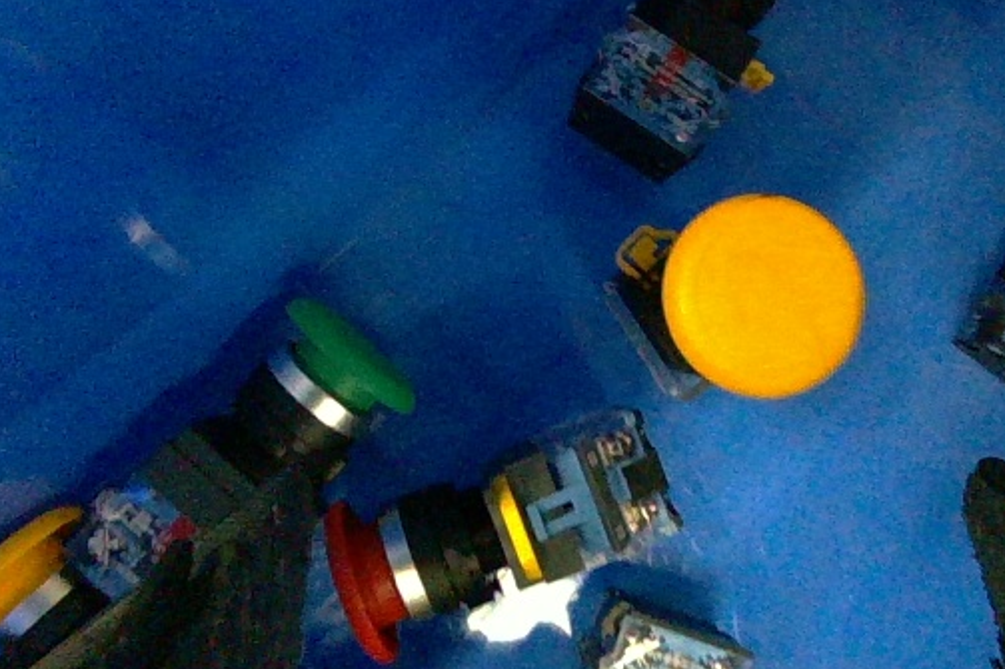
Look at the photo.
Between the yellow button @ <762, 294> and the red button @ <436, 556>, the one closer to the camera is the yellow button.
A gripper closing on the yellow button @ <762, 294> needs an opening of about 37 mm.
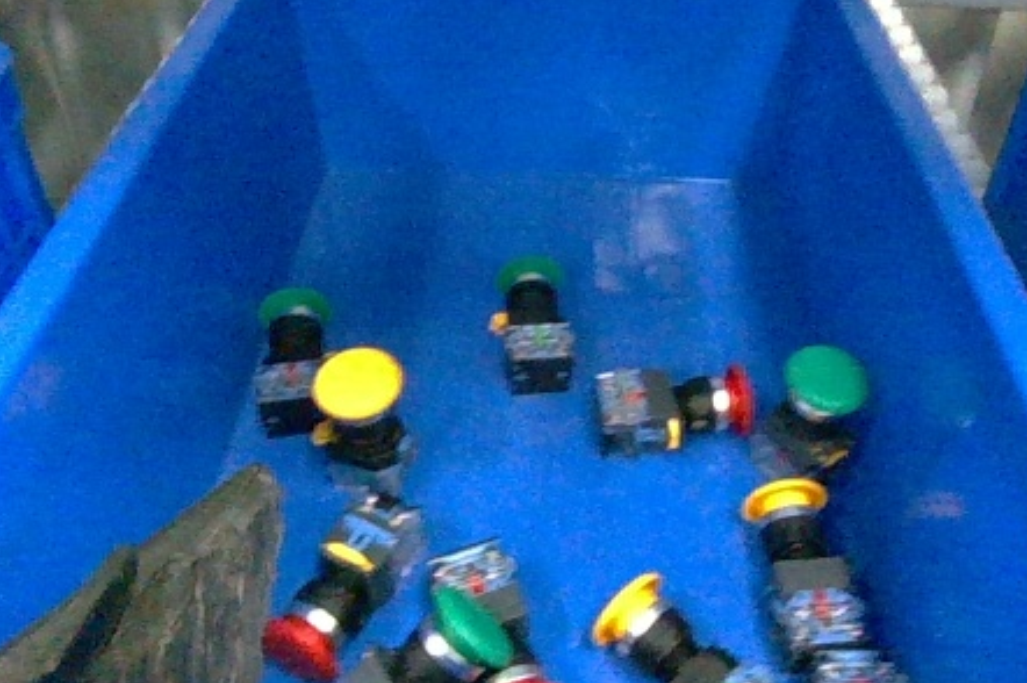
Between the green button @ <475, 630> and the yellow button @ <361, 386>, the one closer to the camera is the green button.
